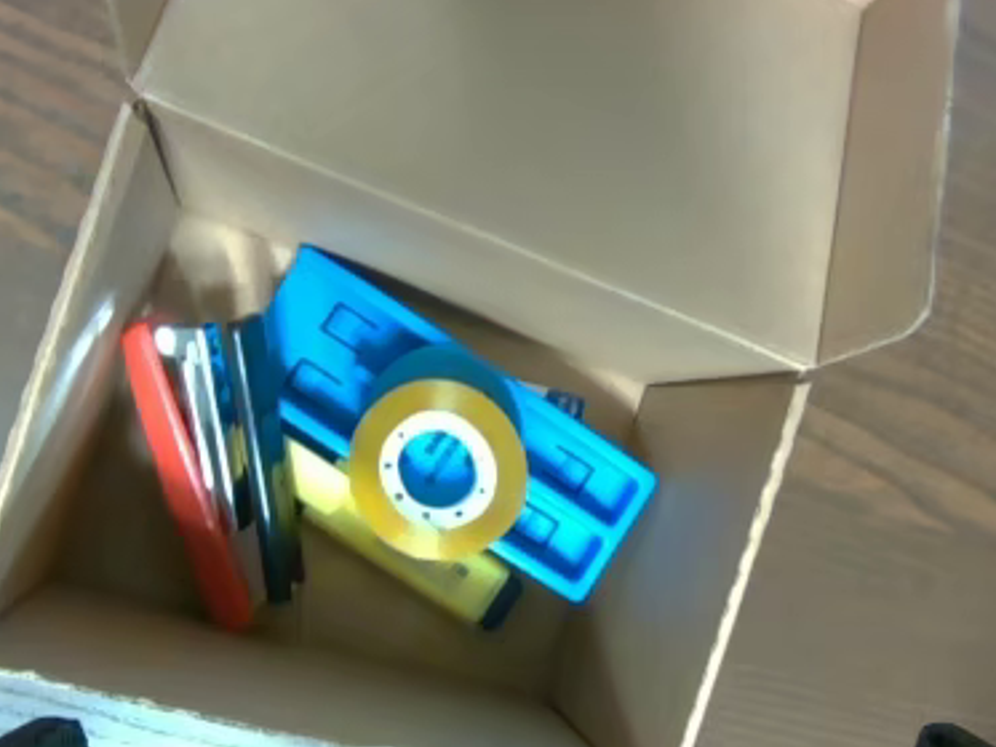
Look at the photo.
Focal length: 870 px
### How wide does the yellow tape roll @ (x=433, y=406) measure? In cm, please. Digits only.
5.4

### What's the depth to the yellow tape roll @ (x=433, y=406)? In cm, please. Digits only.
25.8

